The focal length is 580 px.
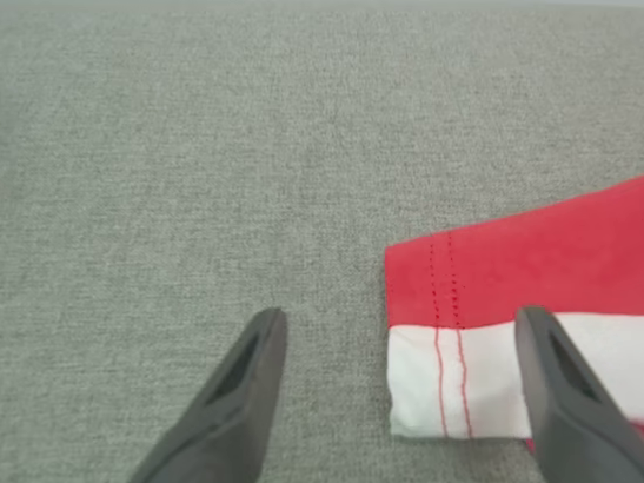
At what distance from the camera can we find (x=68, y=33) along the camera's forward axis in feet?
0.796

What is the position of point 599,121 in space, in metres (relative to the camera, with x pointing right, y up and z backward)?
(0.100, 0.043, -0.201)

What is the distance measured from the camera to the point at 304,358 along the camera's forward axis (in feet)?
0.459

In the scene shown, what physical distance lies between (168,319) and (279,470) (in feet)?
0.156

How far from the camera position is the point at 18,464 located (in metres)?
0.127

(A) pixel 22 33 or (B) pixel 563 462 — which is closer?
(B) pixel 563 462

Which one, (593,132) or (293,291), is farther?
(593,132)

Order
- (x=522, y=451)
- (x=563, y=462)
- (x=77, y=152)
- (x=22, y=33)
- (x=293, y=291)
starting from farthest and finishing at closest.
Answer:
(x=22, y=33)
(x=77, y=152)
(x=293, y=291)
(x=522, y=451)
(x=563, y=462)

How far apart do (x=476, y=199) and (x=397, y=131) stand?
40mm

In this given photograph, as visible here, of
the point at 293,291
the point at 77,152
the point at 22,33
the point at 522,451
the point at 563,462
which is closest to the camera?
the point at 563,462

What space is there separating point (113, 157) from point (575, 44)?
191mm

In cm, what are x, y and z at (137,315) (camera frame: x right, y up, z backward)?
(-4.6, -1.9, -14.9)

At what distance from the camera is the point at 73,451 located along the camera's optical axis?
0.128 m

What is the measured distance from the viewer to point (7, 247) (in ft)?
0.536

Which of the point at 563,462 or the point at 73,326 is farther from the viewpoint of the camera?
the point at 73,326

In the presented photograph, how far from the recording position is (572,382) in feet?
0.275

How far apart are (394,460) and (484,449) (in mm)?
20

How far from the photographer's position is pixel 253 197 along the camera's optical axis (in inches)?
6.87

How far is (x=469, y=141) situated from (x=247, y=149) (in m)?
0.073

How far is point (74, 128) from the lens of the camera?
0.196m

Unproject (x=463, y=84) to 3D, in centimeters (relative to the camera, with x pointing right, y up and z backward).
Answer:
(5.3, 6.0, -21.7)

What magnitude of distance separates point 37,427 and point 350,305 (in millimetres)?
76

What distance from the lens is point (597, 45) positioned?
0.241 meters
